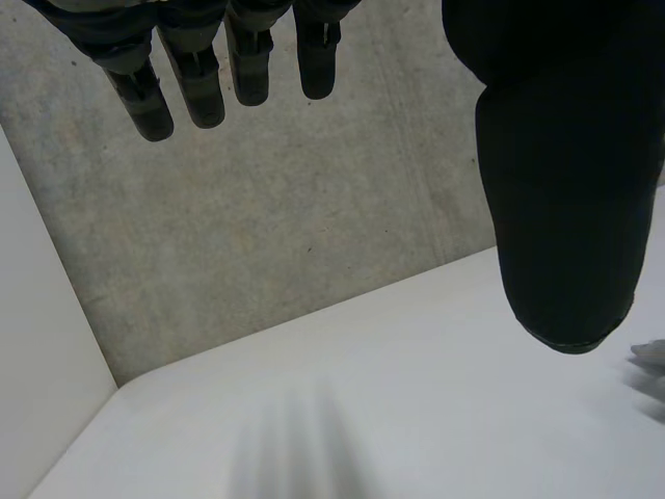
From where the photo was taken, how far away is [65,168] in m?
0.595

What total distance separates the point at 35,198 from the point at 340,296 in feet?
1.578

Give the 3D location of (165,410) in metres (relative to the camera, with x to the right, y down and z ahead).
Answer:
(-0.200, 0.188, 0.484)

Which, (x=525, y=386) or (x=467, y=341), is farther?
(x=467, y=341)

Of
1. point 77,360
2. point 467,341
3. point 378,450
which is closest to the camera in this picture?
point 378,450

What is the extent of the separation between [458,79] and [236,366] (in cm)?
55.9

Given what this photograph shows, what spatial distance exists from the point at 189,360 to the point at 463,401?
459mm

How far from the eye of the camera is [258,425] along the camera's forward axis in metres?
0.384

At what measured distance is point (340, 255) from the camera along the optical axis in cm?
66.8

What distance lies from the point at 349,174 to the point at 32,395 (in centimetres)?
50.5

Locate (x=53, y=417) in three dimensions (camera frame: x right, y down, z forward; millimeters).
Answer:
(-328, 193, 473)

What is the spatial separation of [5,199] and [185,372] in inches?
13.01

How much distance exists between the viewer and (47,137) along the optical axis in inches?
23.11

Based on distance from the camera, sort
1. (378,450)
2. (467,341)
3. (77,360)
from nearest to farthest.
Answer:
(378,450) → (467,341) → (77,360)

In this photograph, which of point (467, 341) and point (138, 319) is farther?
point (138, 319)

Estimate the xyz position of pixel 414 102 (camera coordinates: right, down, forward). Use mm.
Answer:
(130, -242, 654)

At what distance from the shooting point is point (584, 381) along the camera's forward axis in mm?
300

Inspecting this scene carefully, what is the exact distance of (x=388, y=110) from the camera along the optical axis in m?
0.650

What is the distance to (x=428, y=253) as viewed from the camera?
27.13 inches

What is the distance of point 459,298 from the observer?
0.527 metres

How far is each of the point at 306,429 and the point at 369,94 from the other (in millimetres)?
504

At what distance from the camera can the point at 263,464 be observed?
0.324 meters
